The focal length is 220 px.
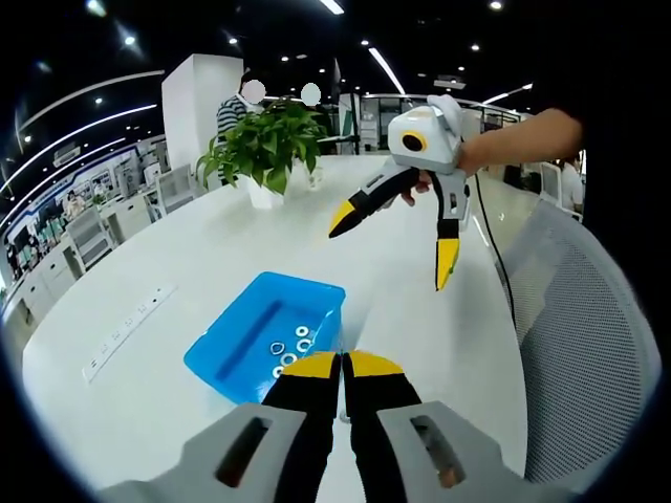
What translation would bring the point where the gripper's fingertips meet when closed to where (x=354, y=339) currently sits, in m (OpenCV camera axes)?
(0.015, 0.047, 0.138)

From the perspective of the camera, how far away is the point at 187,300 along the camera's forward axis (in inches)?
12.44

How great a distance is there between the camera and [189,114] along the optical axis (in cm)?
206.3

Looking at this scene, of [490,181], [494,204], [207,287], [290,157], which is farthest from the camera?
[490,181]

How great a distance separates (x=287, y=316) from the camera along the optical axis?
28.5 centimetres

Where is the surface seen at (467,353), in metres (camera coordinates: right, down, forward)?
(0.152, 0.122, 0.213)

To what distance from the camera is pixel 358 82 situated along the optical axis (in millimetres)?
4381

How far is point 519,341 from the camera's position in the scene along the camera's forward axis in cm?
23.1

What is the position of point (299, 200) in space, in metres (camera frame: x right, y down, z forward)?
(-0.136, -0.172, 0.719)

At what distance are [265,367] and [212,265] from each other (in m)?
0.28

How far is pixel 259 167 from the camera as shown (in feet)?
1.74

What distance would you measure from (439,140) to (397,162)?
73 mm

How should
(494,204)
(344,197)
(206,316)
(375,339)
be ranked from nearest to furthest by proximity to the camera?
1. (375,339)
2. (206,316)
3. (344,197)
4. (494,204)

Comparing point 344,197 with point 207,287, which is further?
point 344,197

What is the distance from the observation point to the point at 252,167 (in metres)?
0.51

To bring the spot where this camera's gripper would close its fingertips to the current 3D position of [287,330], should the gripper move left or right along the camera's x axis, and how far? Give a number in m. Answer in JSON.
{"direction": "left", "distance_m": 0.070}

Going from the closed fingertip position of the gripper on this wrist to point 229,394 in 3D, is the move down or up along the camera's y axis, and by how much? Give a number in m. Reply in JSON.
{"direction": "down", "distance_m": 0.066}

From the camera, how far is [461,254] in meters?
0.39

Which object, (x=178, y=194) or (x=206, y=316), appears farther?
(x=178, y=194)

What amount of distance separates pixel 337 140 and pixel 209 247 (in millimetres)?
1641

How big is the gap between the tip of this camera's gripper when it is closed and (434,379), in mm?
147

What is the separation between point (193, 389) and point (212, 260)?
0.990 feet

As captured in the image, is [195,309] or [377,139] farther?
[377,139]

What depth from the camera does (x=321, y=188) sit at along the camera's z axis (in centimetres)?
84.0

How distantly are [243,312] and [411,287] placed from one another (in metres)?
0.24

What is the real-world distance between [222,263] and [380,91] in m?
6.48

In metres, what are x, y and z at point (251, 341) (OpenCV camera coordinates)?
(-0.113, 0.113, 0.249)
